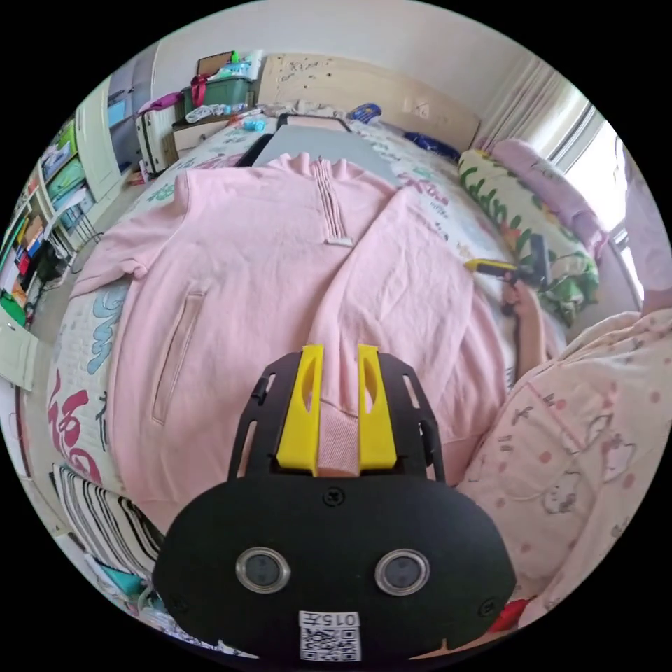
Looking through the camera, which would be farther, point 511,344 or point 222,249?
point 511,344

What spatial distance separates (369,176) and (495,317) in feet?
1.868

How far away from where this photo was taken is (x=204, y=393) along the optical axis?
7.94 inches

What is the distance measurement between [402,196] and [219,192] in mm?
518

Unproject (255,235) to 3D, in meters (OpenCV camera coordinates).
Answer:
(-0.152, -0.195, 0.309)

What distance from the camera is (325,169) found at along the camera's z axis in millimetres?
461

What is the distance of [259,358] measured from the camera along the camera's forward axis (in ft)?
0.770

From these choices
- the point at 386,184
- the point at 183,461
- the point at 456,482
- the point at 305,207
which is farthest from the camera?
the point at 386,184

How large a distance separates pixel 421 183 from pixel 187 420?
39.22 inches

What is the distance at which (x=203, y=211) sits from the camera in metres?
0.319

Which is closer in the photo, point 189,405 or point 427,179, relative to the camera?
point 189,405

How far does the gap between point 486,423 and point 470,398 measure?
2.55 inches

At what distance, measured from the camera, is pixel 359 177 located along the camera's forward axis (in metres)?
0.480

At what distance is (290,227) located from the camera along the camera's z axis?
0.334 m

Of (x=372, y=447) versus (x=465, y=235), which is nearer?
(x=372, y=447)

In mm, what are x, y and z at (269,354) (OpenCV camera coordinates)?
(-88, 15, 240)

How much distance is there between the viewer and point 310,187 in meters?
0.403

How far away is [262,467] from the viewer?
0.058 m

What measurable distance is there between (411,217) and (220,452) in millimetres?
626

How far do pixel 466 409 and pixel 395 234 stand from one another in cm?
37.1

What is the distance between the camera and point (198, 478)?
0.163 meters

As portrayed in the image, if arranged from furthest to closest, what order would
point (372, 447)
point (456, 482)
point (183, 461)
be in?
point (456, 482) → point (183, 461) → point (372, 447)

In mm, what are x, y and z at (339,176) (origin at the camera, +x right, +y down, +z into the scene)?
(0, -490, 456)
